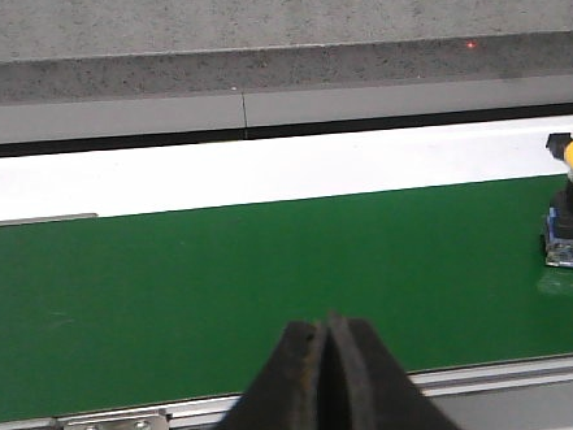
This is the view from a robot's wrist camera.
1. What's the depth to the spot at (1, 203)? No need to be exact. Answer in a sentence.
In this image, the depth of the spot at (1, 203) is roughly 558 mm.
2. Depth of the spot at (111, 120) minus depth of the spot at (69, 389)? No need to be exact. Answer in a sentence.
Relative to the spot at (69, 389), the spot at (111, 120) is further back by 269 mm.
3. Distance from the spot at (120, 195) to the spot at (111, 120)? No need to be exact. Answer in a sentence.
Between the spot at (111, 120) and the spot at (120, 195), the distance is 84 mm.
4. I need to know which is nearer the camera, the spot at (541, 108) or the spot at (556, 274). Answer in a sentence.
For the spot at (541, 108) versus the spot at (556, 274), closer to the camera is the spot at (556, 274).
5. What's the range from the camera to the spot at (120, 195)? No need to be exact. Use a full sentence.
The distance from the camera to the spot at (120, 195) comes out to 559 mm.
6. What is the distance between the camera and the spot at (302, 339)? No need to be exact. Answer in a sentence.
The spot at (302, 339) has a depth from the camera of 104 mm.
